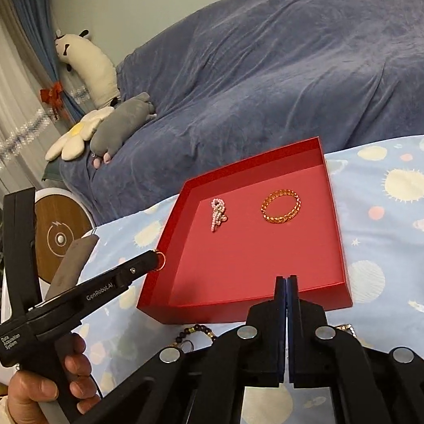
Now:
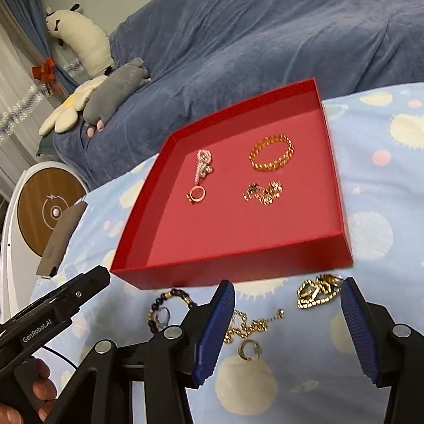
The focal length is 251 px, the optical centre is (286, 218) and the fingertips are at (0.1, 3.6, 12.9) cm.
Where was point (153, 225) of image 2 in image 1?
[173, 267]
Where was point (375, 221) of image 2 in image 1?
[371, 268]
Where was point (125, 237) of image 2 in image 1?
[150, 277]
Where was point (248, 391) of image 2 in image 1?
[268, 407]
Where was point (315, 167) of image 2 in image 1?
[320, 221]
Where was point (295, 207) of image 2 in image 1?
[303, 257]
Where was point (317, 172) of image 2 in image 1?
[321, 225]
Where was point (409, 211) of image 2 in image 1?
[399, 259]
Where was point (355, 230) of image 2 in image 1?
[354, 277]
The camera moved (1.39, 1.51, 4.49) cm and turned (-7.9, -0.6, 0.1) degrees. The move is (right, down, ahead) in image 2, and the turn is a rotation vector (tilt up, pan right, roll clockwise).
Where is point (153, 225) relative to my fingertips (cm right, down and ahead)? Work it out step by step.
Match in image 1: (173, 267)
Lens distortion: too large to triangulate
Estimated depth ~ 29.3 cm
Right of the camera ~ -17.2 cm
Down from the camera ~ 1.0 cm
From the fingertips = (right, down, depth) - fingertips = (-17.2, 1.0, 29.3) - (0.1, 3.6, 12.9) = (-17.3, -2.6, 16.4) cm
Would the fingertips close on that exact spot? no
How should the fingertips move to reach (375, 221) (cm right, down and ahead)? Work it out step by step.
Match in image 1: (371, 268)
Lens distortion: too large to triangulate
Estimated depth ~ 20.4 cm
Right of the camera ~ 7.6 cm
Down from the camera ~ 0.3 cm
From the fingertips = (right, down, depth) - fingertips = (7.6, 0.3, 20.4) - (0.1, 3.6, 12.9) = (7.5, -3.3, 7.5) cm
Would the fingertips close on that exact spot? no
